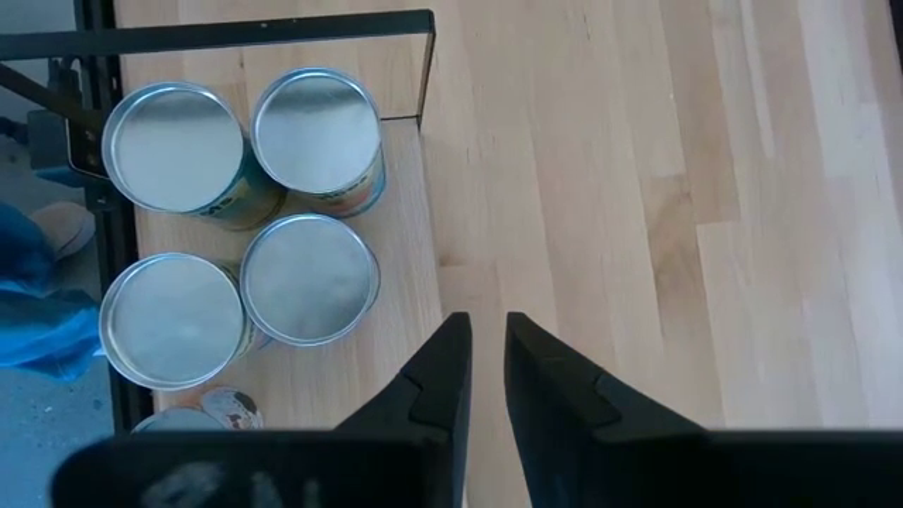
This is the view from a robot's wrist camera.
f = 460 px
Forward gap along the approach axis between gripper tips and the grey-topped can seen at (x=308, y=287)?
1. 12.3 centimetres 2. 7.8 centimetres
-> 1
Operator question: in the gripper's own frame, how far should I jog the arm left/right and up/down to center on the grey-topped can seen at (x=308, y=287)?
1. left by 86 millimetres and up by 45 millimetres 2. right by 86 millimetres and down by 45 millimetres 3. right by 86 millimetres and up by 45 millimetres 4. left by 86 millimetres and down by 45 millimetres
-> 4
